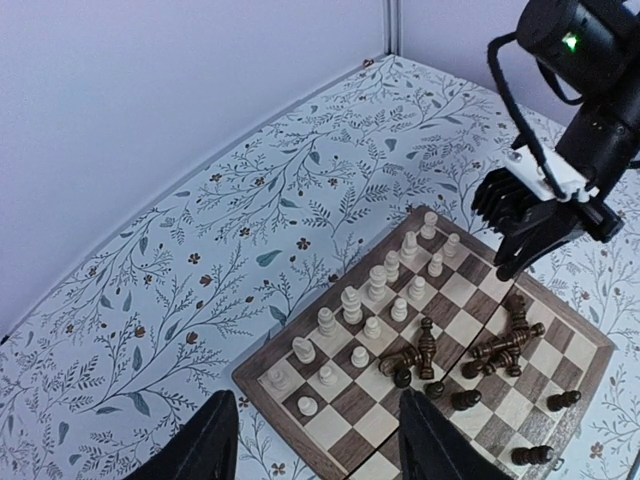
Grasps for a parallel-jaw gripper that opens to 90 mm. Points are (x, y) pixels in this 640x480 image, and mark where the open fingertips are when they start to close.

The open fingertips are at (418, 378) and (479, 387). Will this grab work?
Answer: No

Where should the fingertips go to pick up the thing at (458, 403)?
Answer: [[455, 383], [472, 419]]

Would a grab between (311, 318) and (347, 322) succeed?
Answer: No

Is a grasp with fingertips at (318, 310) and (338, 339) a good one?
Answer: Yes

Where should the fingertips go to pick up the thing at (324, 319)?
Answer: [[318, 299], [339, 350]]

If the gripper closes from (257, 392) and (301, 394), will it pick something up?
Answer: No

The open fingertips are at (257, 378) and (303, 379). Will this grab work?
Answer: Yes

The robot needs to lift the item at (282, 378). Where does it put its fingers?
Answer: [[268, 394], [293, 366]]

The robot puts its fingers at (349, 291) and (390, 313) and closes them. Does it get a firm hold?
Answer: No

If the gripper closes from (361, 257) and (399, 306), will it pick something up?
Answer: No

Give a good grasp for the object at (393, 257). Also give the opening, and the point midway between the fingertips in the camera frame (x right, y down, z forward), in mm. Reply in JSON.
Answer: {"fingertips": [[362, 266], [402, 287]], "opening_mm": 46, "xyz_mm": [64, 42, 331]}

